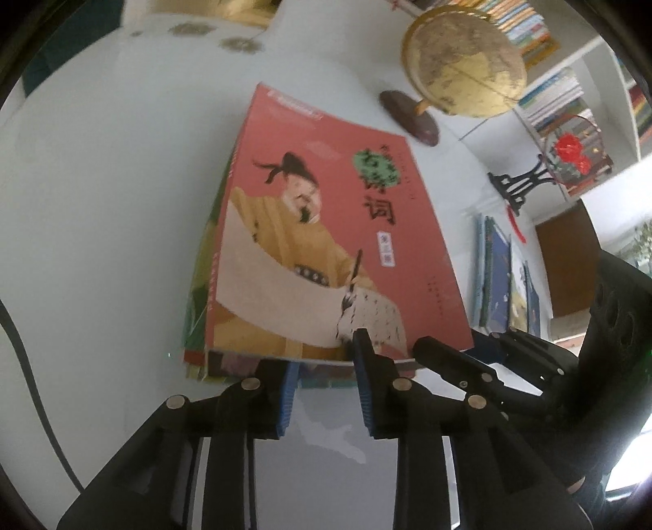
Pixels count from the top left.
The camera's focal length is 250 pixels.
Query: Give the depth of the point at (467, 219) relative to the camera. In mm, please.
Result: 345 mm
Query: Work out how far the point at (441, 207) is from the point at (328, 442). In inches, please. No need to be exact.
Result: 12 in
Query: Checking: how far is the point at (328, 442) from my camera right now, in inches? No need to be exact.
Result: 6 in
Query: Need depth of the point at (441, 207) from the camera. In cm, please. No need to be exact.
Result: 31 cm
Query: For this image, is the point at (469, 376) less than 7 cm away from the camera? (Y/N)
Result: N
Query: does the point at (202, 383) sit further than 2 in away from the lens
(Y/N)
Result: Y
